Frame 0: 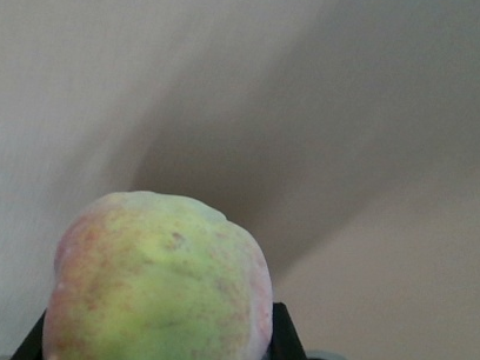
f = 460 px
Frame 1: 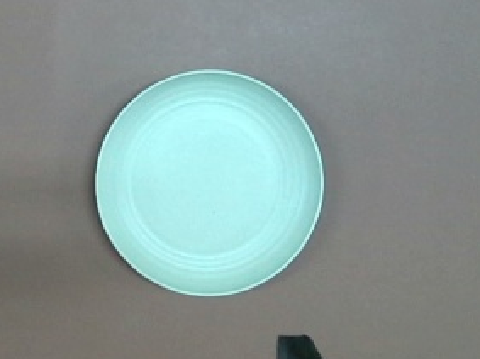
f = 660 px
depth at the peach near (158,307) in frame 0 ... 12 cm
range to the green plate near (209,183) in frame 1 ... 67 cm
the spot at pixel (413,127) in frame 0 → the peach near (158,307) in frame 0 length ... 13 cm
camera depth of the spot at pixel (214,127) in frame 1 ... 67 cm
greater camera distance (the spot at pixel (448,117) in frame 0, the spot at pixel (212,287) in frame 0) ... The spot at pixel (448,117) in frame 0
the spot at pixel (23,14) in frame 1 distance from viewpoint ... 63 cm
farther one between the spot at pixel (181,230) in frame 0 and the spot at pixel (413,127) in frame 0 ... The spot at pixel (413,127) in frame 0
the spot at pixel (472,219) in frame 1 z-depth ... 72 cm
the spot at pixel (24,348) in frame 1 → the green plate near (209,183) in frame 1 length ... 26 cm
